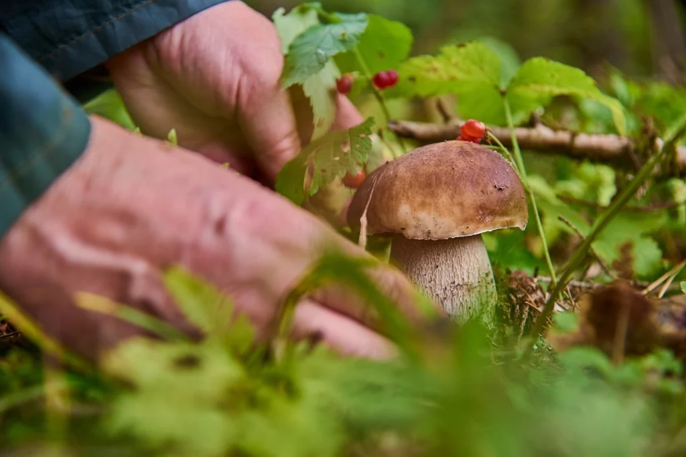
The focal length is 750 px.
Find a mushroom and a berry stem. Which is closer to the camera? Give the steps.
Mushroom: at (443, 218), depth ≈ 33.0 cm
Berry stem: at (529, 190), depth ≈ 36.8 cm
Depths: 33.0 < 36.8
Closer: mushroom
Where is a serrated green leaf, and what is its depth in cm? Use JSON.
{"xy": [318, 80], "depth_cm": 38.9}
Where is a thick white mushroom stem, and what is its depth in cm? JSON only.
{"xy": [449, 273], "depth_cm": 36.6}
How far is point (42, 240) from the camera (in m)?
0.26
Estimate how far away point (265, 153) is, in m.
0.41
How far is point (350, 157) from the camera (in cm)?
36.3
